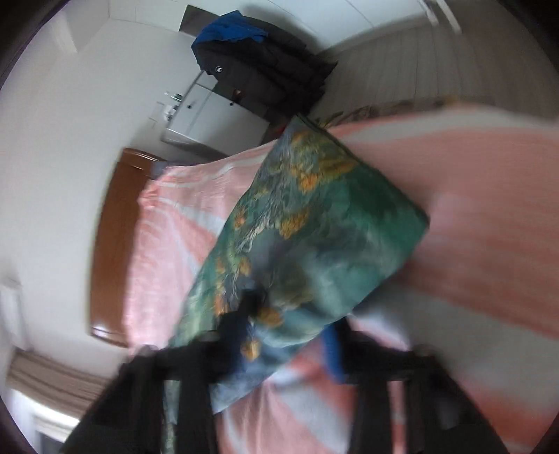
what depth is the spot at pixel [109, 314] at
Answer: 1.42 metres
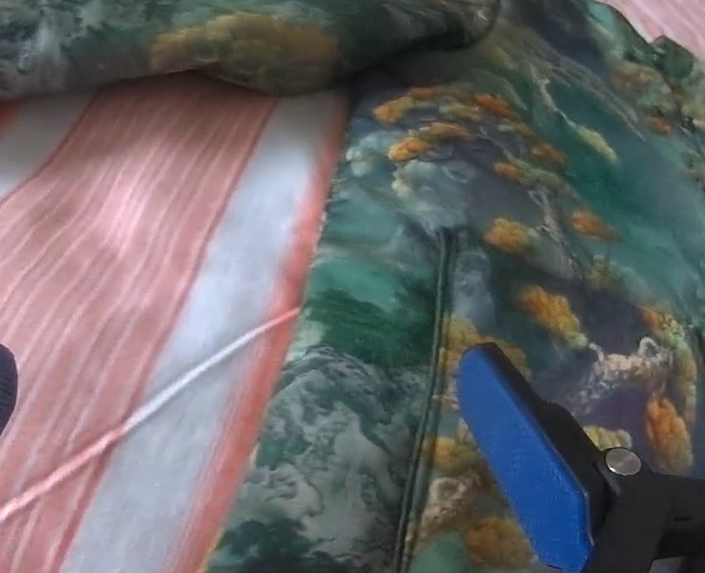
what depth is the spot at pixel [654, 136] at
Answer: 0.30 metres
